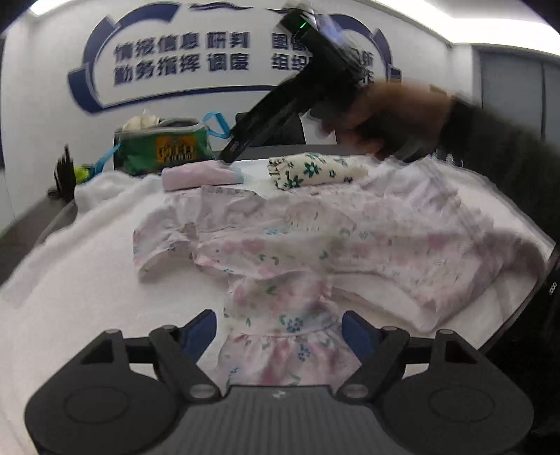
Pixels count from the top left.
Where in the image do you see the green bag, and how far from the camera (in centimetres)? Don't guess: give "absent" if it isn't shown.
(x=165, y=149), 65.2 centimetres
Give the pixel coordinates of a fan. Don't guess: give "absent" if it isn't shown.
absent
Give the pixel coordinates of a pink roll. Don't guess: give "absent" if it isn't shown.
(x=200, y=177)
